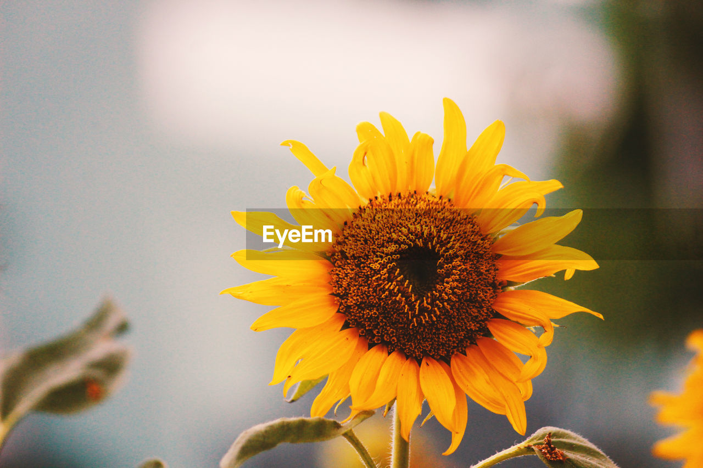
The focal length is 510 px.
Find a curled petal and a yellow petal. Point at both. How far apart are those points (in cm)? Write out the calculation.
Curled petal: pixel (544, 263), depth: about 21.1 cm
Yellow petal: pixel (278, 290), depth: about 20.9 cm
Difference in the image plane: about 11.0 cm
Depth difference = 21.1 - 20.9 = 0.2 cm
Distance = sqrt(difference in the image plane^2 + depth difference^2) = sqrt(11.0^2 + 0.2^2) = 11.0 cm
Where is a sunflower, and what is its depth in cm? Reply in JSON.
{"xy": [416, 278], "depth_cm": 21.0}
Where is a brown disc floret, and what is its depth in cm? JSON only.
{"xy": [416, 275], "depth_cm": 21.0}
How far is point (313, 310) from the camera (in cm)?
21.2
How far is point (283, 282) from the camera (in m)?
0.21
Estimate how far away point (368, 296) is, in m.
0.21
